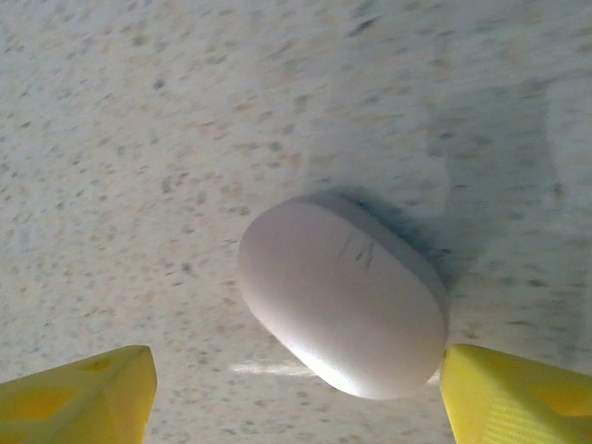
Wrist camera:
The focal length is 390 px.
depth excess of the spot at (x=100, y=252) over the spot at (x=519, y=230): 0.065 m
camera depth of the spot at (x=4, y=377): 0.218 m
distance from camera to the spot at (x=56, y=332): 0.190 m
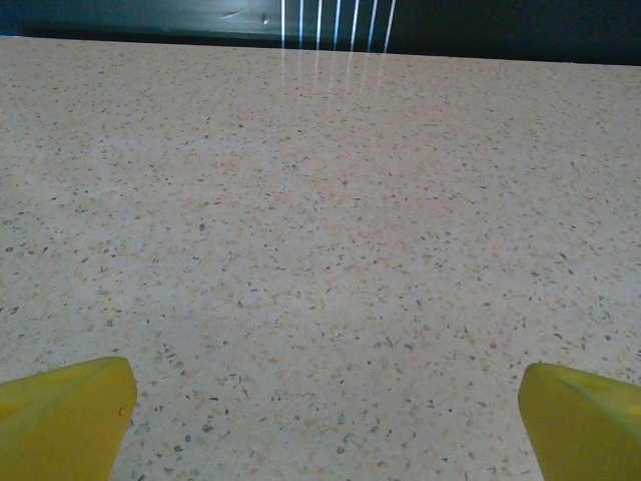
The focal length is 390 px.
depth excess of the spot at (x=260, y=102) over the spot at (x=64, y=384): 0.247 m
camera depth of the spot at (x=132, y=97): 0.315 m
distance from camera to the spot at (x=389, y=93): 0.345 m
